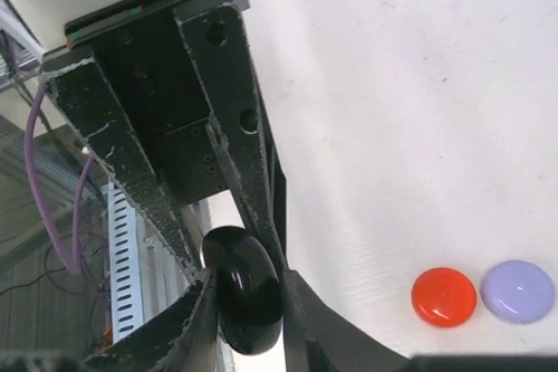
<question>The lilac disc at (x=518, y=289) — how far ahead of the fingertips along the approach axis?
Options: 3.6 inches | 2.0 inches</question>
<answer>3.6 inches</answer>
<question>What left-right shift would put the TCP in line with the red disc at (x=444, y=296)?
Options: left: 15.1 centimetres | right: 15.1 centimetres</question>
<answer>right: 15.1 centimetres</answer>
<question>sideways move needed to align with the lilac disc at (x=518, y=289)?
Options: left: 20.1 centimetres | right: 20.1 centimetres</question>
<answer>right: 20.1 centimetres</answer>
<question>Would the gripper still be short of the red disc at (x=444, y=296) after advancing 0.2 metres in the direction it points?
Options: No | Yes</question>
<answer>No</answer>
